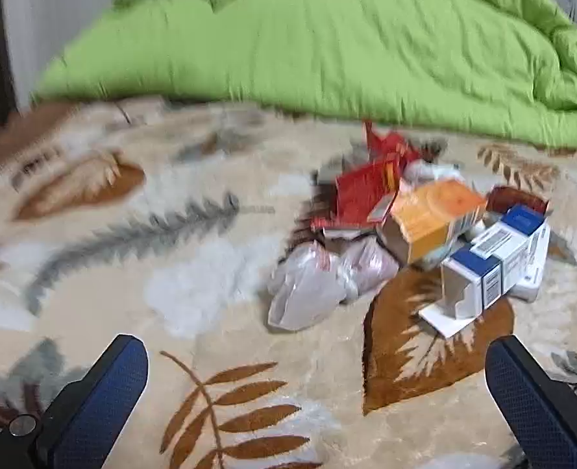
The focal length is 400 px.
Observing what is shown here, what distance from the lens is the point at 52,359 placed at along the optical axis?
9.09 inches

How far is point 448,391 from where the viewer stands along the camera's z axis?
0.229 metres

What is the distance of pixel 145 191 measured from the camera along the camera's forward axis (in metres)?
0.410

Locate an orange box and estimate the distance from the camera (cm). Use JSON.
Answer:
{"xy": [441, 221], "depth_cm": 32.1}

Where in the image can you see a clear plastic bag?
(313, 287)

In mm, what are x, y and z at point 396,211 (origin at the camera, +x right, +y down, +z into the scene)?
(90, -19, 324)

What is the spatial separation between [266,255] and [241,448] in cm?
16.8

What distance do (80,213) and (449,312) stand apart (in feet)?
1.160

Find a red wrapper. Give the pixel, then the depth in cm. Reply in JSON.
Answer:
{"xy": [365, 193], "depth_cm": 35.3}

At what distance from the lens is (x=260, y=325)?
27.3 cm

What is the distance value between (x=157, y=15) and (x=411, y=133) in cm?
48.2

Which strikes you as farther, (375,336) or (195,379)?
(375,336)

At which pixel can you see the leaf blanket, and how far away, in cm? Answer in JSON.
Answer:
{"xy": [223, 439], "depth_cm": 20.3}

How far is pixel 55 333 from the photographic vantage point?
9.80 inches

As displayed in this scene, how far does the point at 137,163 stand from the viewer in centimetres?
44.8

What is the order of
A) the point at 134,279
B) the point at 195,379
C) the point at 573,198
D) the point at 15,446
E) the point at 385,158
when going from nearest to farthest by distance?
the point at 15,446
the point at 195,379
the point at 134,279
the point at 385,158
the point at 573,198

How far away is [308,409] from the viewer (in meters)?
0.221

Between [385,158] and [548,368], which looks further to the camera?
[385,158]

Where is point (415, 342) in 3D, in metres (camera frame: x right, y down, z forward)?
(0.088, 0.077, 0.263)

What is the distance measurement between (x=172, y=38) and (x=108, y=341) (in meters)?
0.515

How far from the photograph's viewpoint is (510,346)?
0.096 m
